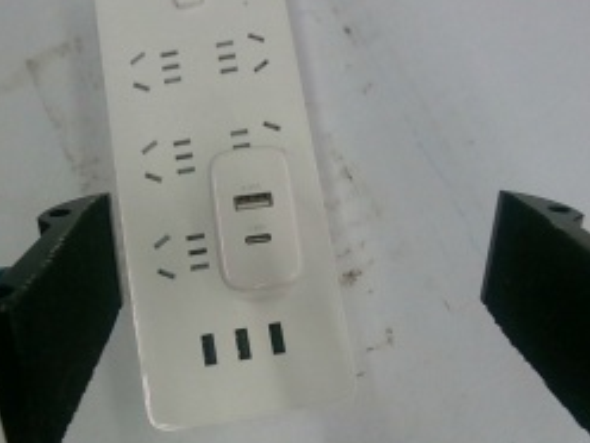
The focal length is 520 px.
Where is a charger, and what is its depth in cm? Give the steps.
Location: (258, 220)
Endpoints: (246, 149), (264, 286)
Size in pixels = √((264 - 246)² + (286 - 149)²) = 138 px
Real size ≈ 5.9 cm
Depth = focal length × real size / size in pixels = 520 × 5.9 / 138 = 22.2 cm
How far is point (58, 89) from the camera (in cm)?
26.2
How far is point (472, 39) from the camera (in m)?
0.257
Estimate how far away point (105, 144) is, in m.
0.257
